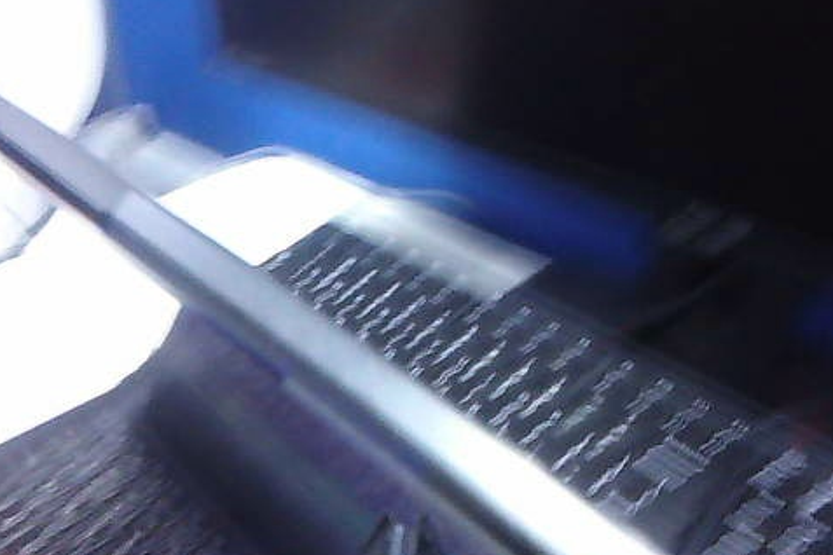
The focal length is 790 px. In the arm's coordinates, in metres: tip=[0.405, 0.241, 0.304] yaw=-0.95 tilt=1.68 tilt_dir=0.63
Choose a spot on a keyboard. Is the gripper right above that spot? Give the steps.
Keyboard: at (811, 536)
Spot straight below the gripper: below the image
Offset right in the image ≈ 0.151 m
Offset up in the image ≈ 0.170 m
Image right, in the arm's axes = (cos(yaw), sin(yaw)) = (cos(-0.95), sin(-0.95)) = (0.582, -0.813)
Image up, in the arm's axes = (-sin(yaw), cos(yaw)) = (0.813, 0.582)
Move = offset right · image right + offset up · image up = 0.151 · (0.582, -0.813) + 0.170 · (0.813, 0.582) = (0.226, -0.024) m
Target = tip + move = (0.405, 0.241) + (0.226, -0.024) = (0.631, 0.217) m
Distance to move = √(0.226² + (-0.024)²) = 0.227 m
Lined up (within 0.02 m)? 0.227 ≥ 0.02, so no
